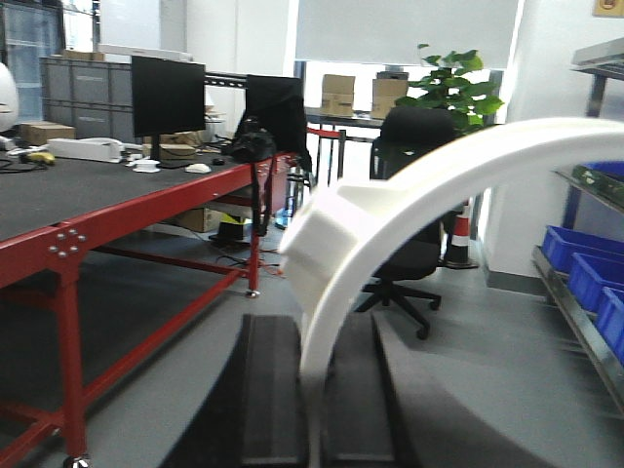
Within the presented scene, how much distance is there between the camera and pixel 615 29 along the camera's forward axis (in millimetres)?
2490

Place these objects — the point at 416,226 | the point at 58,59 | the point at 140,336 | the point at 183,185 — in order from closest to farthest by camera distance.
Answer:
the point at 416,226, the point at 183,185, the point at 140,336, the point at 58,59

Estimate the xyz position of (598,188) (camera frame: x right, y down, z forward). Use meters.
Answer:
(1.141, -0.123, 1.945)

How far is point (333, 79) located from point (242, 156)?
135.9 cm

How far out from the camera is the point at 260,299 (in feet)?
8.719

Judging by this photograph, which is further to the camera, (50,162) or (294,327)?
(50,162)

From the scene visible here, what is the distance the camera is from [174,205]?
1812mm

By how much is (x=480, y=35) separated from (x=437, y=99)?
626mm

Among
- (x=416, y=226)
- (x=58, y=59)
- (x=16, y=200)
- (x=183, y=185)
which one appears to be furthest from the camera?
(x=58, y=59)

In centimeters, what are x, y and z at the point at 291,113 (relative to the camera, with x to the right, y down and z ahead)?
(-11.9, -60.0, 273.4)

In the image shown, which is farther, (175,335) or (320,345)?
(175,335)

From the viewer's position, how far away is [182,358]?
2.074m

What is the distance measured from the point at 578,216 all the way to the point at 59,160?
268.3cm

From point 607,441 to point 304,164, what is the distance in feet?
6.735

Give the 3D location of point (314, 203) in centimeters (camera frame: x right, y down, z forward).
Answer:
(0.0, -0.3, 9.2)

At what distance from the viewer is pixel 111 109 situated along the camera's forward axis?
259.0cm

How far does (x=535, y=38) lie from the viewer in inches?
103.37

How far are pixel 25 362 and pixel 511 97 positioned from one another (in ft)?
9.911

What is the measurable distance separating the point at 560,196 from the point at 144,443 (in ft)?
7.831

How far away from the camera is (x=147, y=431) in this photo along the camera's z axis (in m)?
1.646

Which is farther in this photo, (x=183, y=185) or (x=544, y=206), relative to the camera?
(x=544, y=206)

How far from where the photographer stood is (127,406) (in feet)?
5.804

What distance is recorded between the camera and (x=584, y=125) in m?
0.086
